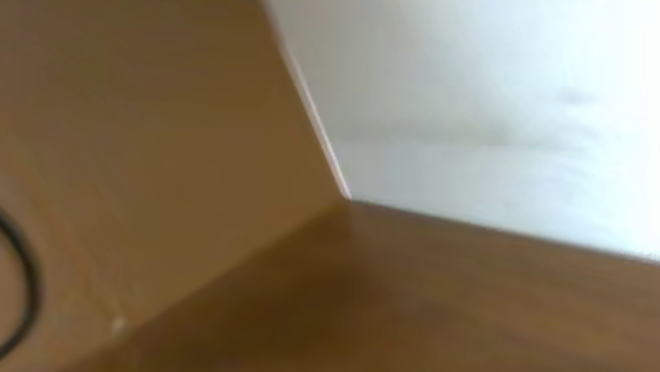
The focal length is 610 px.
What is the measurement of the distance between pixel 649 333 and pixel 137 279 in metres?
0.683

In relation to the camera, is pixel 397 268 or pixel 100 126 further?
pixel 100 126

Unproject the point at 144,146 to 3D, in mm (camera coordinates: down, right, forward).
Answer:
(-53, -258, 884)

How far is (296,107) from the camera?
100.3 cm

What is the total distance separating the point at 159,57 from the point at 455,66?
423 millimetres

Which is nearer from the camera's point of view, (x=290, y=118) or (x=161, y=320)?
(x=161, y=320)

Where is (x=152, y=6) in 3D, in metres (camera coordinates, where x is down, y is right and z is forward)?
(-0.242, -0.239, 0.871)

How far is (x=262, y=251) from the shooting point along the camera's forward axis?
97.9cm

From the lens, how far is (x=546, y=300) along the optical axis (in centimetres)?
58.4

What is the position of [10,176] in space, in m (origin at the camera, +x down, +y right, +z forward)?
(-0.010, -0.402, 0.802)

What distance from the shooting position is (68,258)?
2.771ft

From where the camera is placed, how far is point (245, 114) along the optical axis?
37.75 inches

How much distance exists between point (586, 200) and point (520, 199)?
0.304 ft

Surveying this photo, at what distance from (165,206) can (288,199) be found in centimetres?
20.0

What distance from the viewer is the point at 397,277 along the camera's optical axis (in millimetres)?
740

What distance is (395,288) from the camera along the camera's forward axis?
71.8 cm

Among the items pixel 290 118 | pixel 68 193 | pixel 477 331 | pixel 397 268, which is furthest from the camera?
pixel 290 118

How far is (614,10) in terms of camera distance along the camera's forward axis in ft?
1.666

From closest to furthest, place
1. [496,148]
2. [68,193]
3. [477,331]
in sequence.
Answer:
1. [477,331]
2. [496,148]
3. [68,193]

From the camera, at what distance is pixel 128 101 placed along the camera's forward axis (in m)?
0.866

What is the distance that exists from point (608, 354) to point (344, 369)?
10.05 inches

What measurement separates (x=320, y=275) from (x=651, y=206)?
0.428 metres

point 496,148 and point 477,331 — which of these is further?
point 496,148
